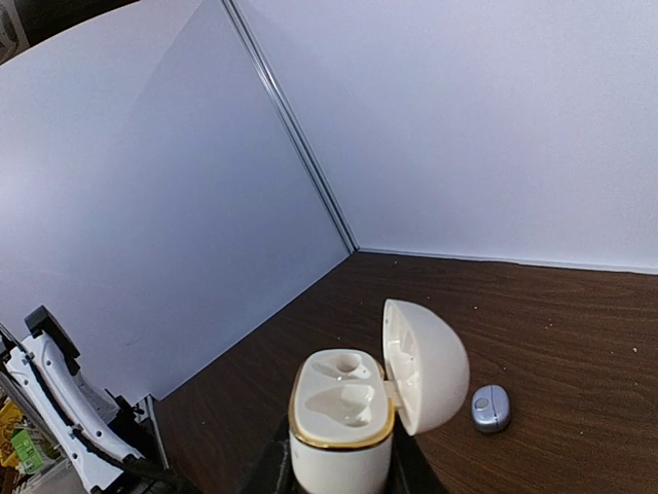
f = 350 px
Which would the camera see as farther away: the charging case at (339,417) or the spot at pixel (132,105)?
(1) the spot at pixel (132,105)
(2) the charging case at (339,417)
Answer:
1
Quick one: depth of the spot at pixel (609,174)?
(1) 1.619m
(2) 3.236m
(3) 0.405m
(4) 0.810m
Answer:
3
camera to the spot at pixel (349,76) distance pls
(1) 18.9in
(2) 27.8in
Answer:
2
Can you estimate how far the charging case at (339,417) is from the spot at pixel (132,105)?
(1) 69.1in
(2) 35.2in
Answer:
2
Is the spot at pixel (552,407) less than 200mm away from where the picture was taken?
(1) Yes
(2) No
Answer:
2
